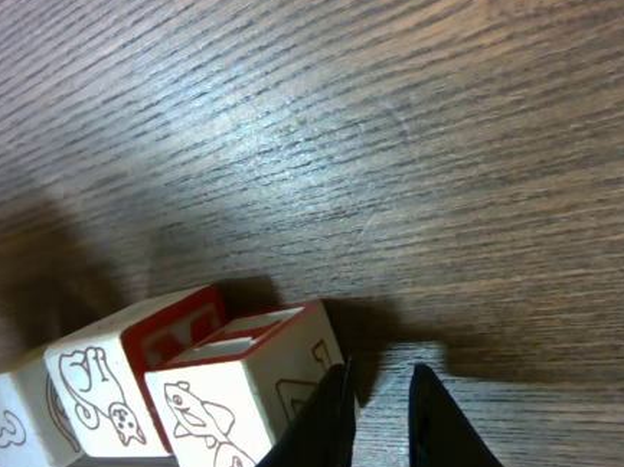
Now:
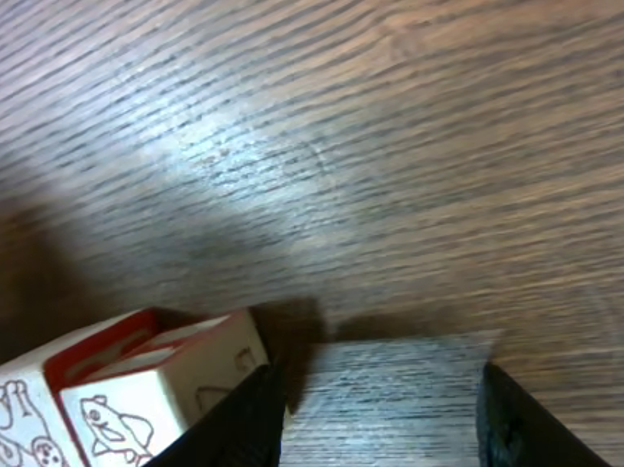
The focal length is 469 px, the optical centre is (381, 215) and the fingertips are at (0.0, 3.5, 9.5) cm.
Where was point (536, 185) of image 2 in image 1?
out of view
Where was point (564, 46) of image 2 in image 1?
out of view
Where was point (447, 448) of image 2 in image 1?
[527, 435]
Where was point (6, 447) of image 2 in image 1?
[85, 408]
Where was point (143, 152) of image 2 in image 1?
[218, 120]
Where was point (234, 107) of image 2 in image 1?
[313, 73]
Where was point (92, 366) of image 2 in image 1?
[168, 341]
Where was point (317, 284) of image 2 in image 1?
[394, 259]
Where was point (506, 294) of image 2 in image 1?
[603, 275]
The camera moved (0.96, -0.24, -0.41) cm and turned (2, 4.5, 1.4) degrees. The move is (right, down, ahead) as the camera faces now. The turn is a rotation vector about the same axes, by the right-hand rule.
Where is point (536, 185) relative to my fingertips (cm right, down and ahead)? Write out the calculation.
Same point in image 1: out of view, so can't triangulate
Depth: about 8.8 cm
Right of the camera = (x - centre x) * depth / focal length = (536 - 381) * 8.8 / 469 = 2.9 cm
Down from the camera = (y - centre y) * depth / focal length = (185 - 215) * 8.8 / 469 = -0.6 cm
From the fingertips = (right, down, depth) - fingertips = (2.9, -0.6, 8.8) - (0.0, 3.5, 9.5) = (2.9, -4.1, -0.7) cm
Is that point where the fingertips would close? no
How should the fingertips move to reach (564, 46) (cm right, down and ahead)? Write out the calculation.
Same point in image 1: out of view, so can't triangulate
Depth: about 8.2 cm
Right of the camera = (x - centre x) * depth / focal length = (564 - 381) * 8.2 / 469 = 3.2 cm
Down from the camera = (y - centre y) * depth / focal length = (46 - 215) * 8.2 / 469 = -3.0 cm
From the fingertips = (right, down, depth) - fingertips = (3.2, -3.0, 8.2) - (0.0, 3.5, 9.5) = (3.2, -6.5, -1.3) cm
Is that point where the fingertips would close? no
